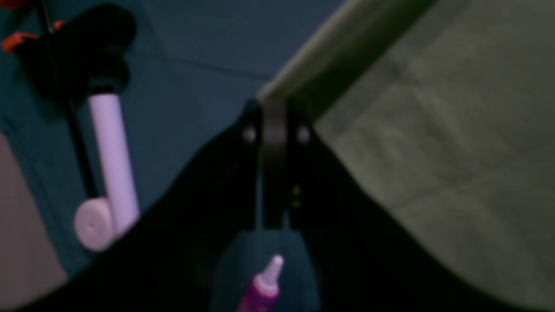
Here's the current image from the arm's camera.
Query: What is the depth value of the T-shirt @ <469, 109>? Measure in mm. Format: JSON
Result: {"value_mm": 121}
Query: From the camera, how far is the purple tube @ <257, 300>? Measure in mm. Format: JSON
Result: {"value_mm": 153}
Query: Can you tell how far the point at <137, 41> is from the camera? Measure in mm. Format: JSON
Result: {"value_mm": 184}
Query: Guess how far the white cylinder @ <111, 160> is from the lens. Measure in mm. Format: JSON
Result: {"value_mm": 180}
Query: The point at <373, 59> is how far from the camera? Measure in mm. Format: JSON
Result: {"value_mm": 132}
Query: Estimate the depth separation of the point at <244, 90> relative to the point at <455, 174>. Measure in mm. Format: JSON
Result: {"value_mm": 33}
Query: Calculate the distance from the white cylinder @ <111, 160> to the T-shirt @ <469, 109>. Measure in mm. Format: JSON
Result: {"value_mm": 186}
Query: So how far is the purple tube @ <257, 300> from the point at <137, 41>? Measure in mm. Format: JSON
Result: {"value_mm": 164}
